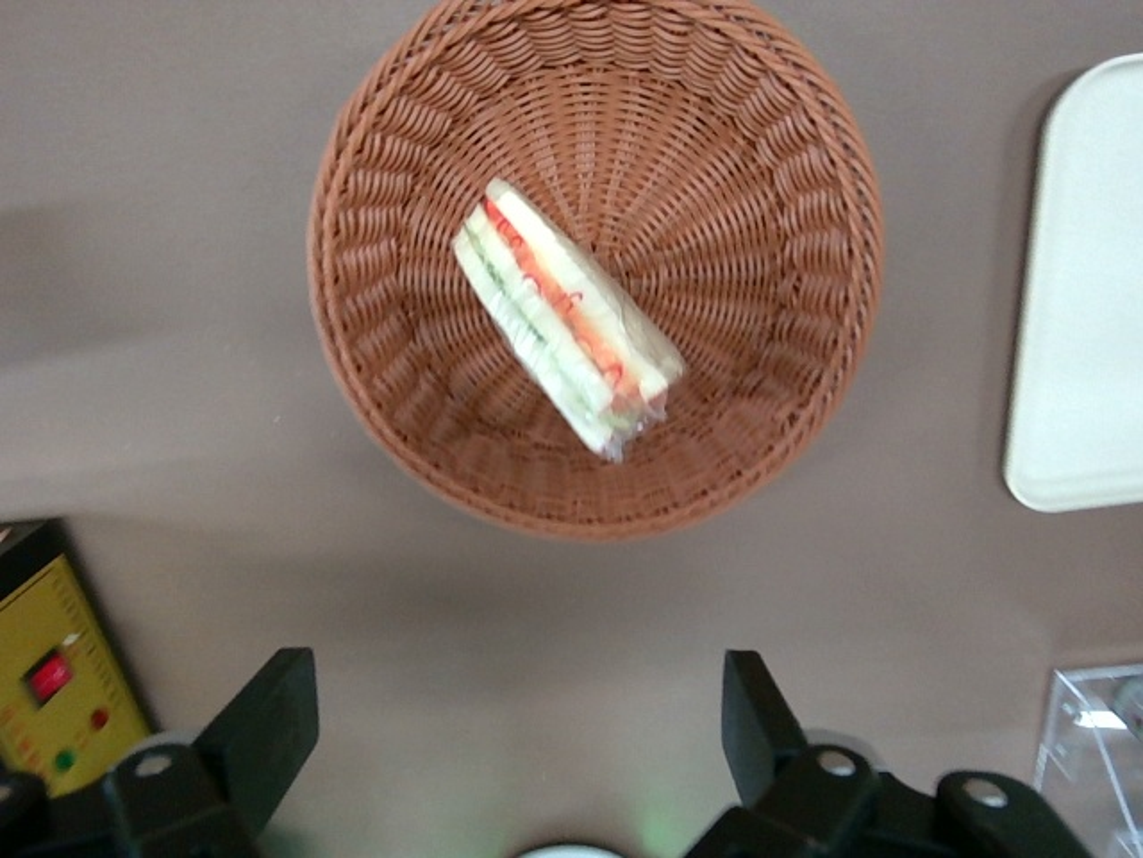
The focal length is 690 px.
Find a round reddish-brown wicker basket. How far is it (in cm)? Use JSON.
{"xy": [393, 412], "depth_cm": 39.2}
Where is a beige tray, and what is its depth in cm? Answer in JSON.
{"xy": [1083, 322], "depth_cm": 41.3}
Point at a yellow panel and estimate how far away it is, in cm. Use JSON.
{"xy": [56, 681], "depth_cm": 44.7}
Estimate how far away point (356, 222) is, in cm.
35.5
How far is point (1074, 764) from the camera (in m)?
0.551
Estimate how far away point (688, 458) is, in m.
0.421
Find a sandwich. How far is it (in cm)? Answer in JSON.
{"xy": [567, 322], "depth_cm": 32.0}
